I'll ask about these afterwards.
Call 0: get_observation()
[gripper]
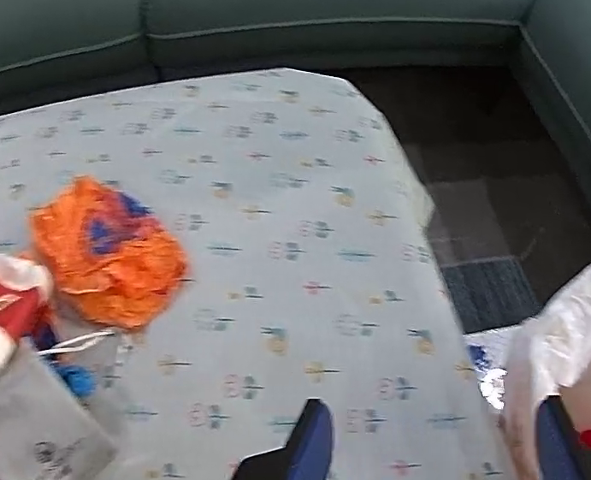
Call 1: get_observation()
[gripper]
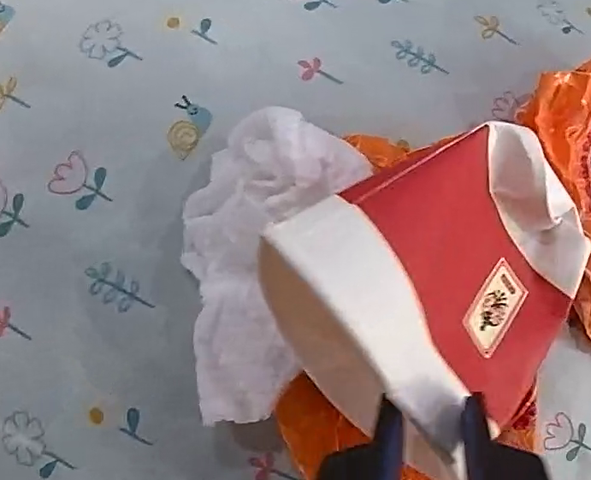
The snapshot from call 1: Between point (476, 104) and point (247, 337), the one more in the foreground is point (247, 337).
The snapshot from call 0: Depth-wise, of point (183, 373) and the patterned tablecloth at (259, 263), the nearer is point (183, 373).
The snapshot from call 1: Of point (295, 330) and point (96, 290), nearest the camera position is point (295, 330).
